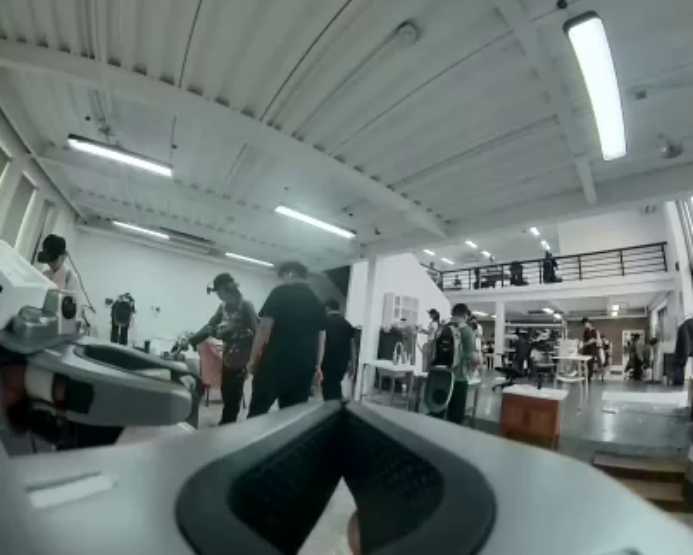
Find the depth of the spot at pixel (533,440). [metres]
approx. 2.091 m
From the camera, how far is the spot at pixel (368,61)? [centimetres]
approx. 139.2 cm
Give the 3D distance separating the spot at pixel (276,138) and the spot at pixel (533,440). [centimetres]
approx. 391.9 cm
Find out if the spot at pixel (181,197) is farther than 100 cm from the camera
yes
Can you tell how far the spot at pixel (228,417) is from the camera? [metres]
approx. 2.363 m
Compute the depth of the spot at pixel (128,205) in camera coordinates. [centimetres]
approx. 427.1 cm
